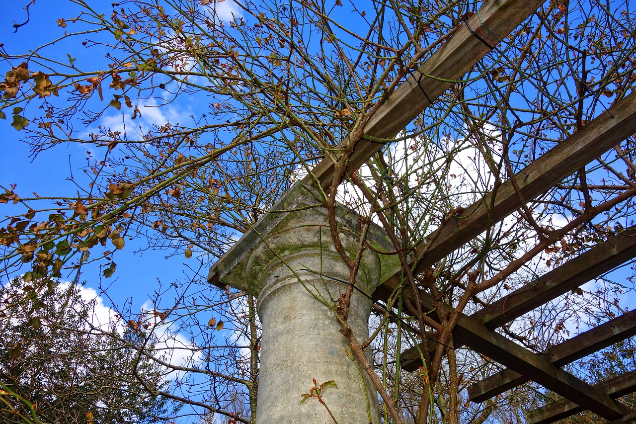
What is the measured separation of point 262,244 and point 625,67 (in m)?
3.74

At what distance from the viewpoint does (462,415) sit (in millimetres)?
8727

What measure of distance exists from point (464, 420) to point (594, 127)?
7.07 meters

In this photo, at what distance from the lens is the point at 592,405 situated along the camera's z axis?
452 cm

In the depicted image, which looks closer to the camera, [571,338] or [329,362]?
[329,362]

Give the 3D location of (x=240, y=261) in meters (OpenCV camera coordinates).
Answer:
(-0.48, 0.31, 2.97)

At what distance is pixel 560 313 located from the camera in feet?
17.8

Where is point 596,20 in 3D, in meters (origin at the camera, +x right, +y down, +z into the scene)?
(2.23, -1.54, 3.85)

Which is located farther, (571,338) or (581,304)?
(581,304)

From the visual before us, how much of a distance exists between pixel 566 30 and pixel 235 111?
2.60 metres

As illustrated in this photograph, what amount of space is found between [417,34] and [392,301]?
1609mm

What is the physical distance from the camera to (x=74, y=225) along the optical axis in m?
2.84

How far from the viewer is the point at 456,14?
14.7 ft

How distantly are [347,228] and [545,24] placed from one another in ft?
6.57

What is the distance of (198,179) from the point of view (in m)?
6.16

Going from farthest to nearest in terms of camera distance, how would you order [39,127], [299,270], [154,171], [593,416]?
1. [593,416]
2. [39,127]
3. [154,171]
4. [299,270]

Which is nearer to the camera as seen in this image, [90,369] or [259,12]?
[259,12]

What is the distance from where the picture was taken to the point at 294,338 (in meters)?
2.38

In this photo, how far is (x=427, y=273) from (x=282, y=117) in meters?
1.54

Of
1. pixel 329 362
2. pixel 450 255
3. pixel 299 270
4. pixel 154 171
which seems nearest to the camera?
pixel 329 362

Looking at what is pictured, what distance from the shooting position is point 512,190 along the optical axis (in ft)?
9.42

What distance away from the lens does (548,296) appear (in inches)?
140

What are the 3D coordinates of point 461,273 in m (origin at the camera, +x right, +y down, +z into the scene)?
(1.10, 0.47, 3.65)
